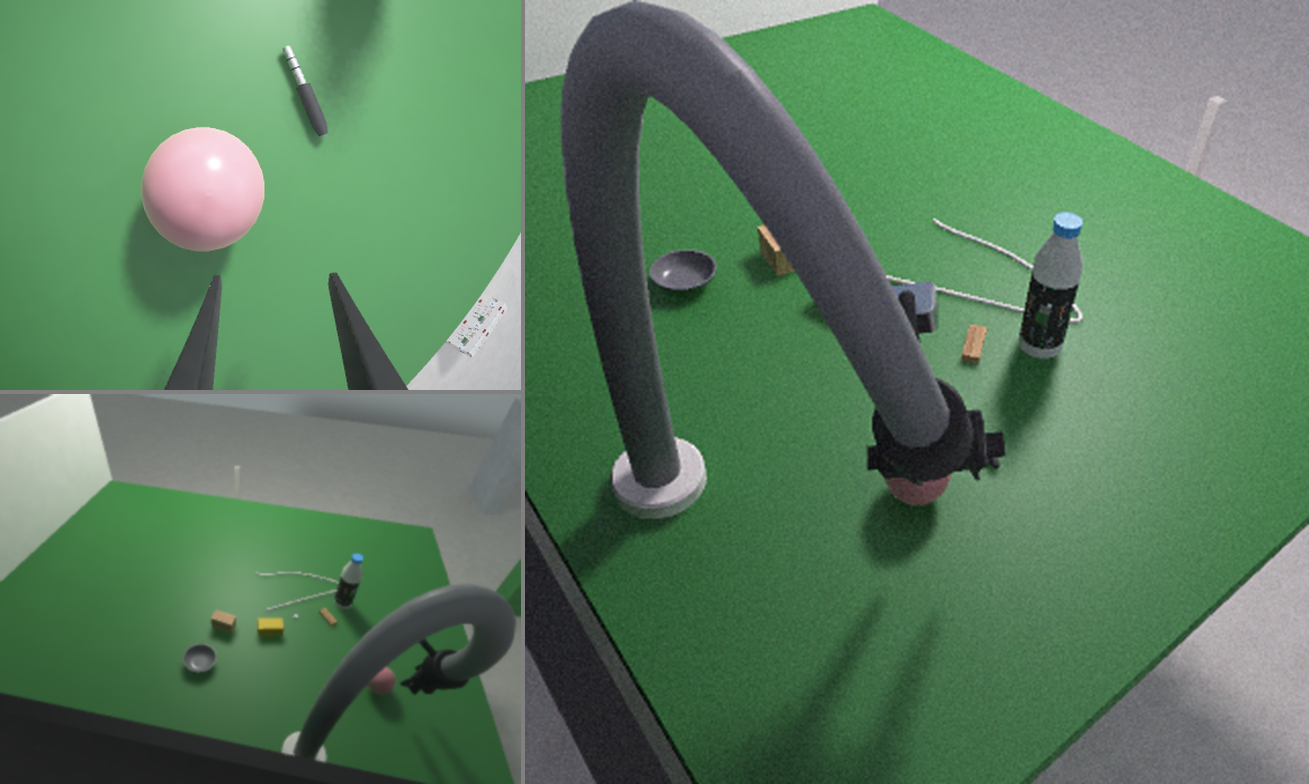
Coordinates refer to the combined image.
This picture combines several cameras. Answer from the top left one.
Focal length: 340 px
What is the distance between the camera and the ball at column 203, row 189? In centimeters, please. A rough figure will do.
15 centimetres

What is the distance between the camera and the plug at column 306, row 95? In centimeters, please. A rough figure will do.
22 centimetres

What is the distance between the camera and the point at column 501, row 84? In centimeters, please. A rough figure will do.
28 centimetres

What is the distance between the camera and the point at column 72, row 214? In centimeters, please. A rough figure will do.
20 centimetres

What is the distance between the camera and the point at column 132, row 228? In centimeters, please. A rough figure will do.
21 centimetres

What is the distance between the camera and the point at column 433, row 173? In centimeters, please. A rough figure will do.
26 centimetres

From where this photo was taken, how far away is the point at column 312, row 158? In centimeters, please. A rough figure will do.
23 centimetres

